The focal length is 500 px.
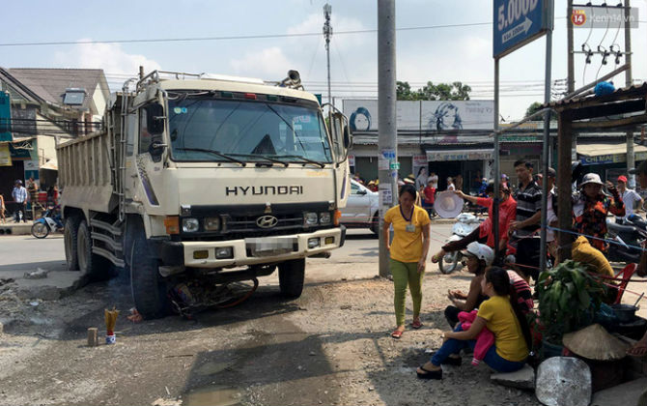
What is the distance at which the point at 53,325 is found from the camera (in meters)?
5.91

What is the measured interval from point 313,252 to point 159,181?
188 cm

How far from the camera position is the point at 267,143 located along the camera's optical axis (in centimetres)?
578

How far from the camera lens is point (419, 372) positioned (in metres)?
3.98

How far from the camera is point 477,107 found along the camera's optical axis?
88.2ft

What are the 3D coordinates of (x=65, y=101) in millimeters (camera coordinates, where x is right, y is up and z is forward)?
(-13430, 5246, 25984)

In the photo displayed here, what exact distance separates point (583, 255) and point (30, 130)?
24.4 m

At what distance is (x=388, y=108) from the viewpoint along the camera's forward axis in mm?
7598

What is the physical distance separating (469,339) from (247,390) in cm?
177

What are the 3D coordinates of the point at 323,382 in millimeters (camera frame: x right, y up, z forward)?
(4, -1445, 4031)

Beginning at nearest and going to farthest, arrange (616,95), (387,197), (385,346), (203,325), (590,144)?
(616,95) < (385,346) < (203,325) < (387,197) < (590,144)

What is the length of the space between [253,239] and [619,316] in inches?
135

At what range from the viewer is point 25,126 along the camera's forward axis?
74.4ft

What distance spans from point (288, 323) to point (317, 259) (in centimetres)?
463

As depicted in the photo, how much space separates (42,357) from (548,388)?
4.49 meters

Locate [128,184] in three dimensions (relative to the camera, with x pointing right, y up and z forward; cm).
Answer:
(-236, 23, 607)

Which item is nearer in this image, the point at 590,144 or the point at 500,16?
the point at 500,16

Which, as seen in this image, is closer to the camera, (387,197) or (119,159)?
(119,159)

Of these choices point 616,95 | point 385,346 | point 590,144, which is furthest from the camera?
point 590,144

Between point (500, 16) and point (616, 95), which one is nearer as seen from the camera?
point (616, 95)

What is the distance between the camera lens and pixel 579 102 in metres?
3.88

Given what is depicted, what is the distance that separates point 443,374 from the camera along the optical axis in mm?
4051

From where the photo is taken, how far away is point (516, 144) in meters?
24.8
